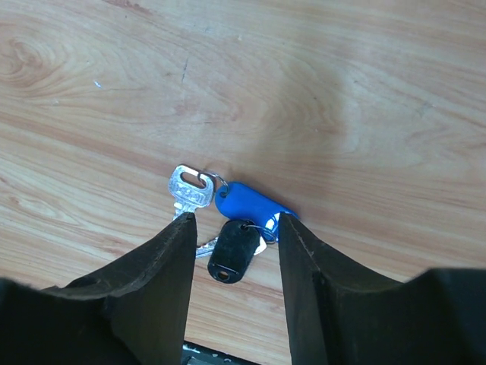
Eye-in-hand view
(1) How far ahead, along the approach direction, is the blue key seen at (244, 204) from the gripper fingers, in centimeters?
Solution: 1.8 cm
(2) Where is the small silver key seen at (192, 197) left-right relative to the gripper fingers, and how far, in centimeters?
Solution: 1.8 cm to the left
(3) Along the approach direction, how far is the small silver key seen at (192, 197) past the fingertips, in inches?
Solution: 1.0 in
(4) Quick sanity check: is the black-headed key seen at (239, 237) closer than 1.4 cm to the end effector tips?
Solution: no
